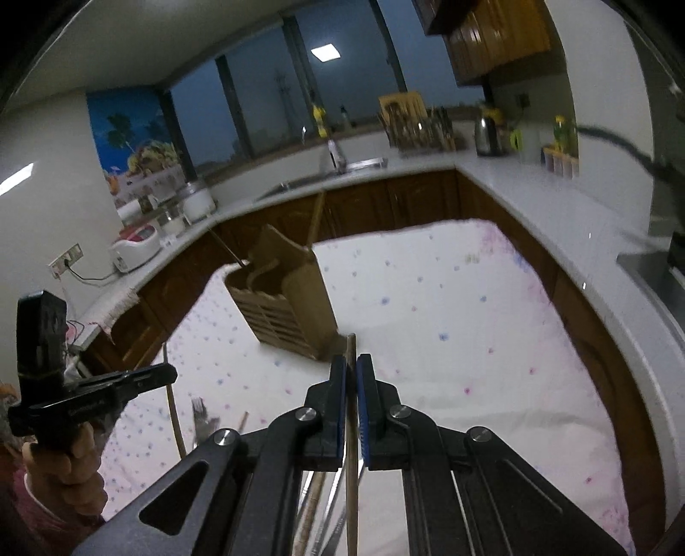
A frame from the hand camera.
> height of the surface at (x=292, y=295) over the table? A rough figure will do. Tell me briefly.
Measured up from the table, the surface at (x=292, y=295) is at 11 cm.
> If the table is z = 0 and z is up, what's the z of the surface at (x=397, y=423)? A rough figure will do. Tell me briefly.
The surface at (x=397, y=423) is 21 cm above the table.
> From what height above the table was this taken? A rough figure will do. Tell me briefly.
The lens's height over the table is 28 cm.
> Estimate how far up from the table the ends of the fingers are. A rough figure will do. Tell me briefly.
The tool tip's height over the table is 18 cm.
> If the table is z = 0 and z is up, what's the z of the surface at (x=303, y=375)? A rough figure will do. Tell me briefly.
The surface at (x=303, y=375) is 0 cm above the table.
